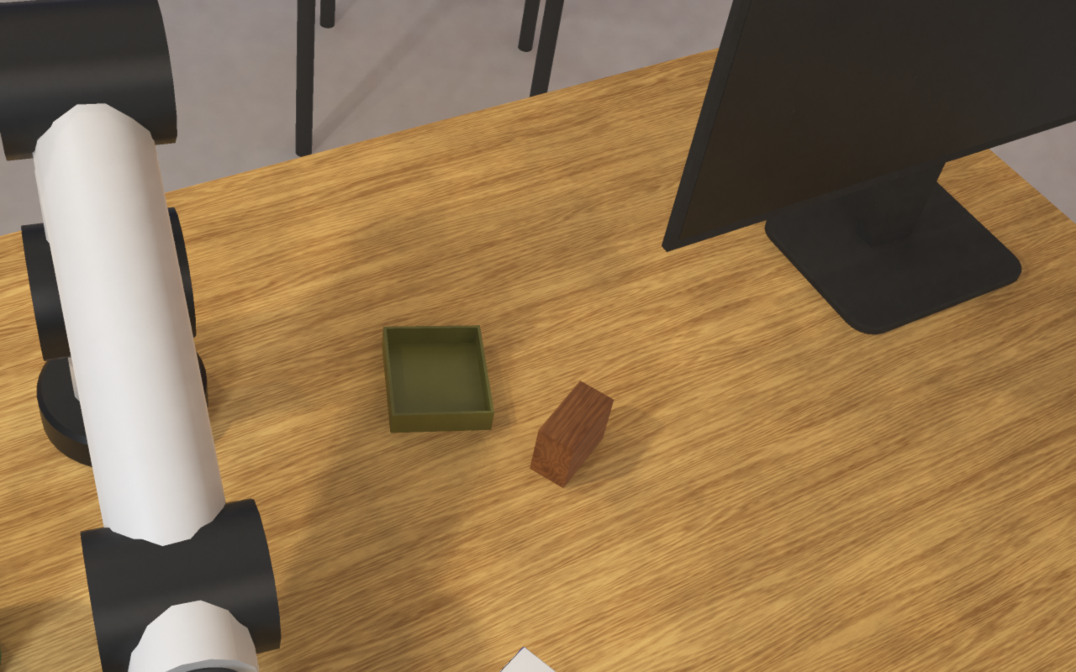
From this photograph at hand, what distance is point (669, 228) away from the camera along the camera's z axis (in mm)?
1080

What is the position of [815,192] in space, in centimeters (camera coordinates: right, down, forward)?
(24.0, -12.4, 114.9)

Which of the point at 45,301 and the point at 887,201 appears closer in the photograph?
the point at 45,301

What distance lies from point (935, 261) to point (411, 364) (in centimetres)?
53.2

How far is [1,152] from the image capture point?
216.8cm

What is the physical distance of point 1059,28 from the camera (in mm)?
1166

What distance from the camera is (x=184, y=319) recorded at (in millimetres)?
828

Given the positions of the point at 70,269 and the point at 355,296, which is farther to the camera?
the point at 355,296

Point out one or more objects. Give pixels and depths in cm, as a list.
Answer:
- monitor (867,124): 111.5 cm

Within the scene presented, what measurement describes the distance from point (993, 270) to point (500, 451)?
21.54 inches

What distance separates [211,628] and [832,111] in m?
0.630

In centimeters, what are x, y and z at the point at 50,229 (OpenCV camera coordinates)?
(-30.1, -6.5, 81.9)

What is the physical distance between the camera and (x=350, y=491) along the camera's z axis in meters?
1.027

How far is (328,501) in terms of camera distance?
1.018 metres

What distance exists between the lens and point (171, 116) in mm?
833

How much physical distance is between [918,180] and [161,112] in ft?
2.380

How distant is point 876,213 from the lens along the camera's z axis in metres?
1.274

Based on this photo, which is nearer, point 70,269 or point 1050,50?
point 70,269
